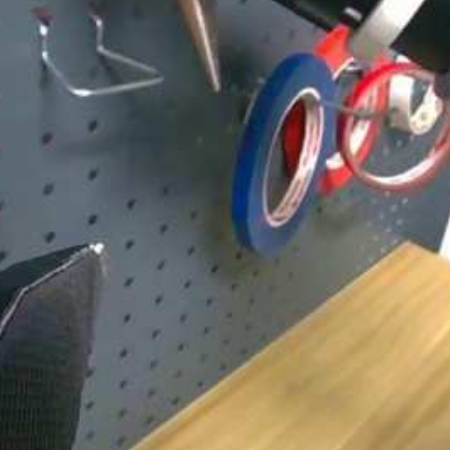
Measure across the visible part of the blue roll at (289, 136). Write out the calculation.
Real size ≈ 10.9 cm
Edges: (249, 248), (318, 58)
Size in pixels = √((318 − 249)² + (248 − 58)²) = 202 px
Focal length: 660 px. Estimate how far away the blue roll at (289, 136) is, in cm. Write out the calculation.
Depth = focal length × real size / size in pixels = 660 × 10.9 / 202 = 35.6 cm
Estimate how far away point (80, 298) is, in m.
0.096
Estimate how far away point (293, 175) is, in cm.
40.4
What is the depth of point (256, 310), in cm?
47.5
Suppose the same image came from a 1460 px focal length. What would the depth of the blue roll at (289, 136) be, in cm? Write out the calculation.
Depth = focal length × real size / size in pixels = 1460 × 10.9 / 202 = 78.8 cm
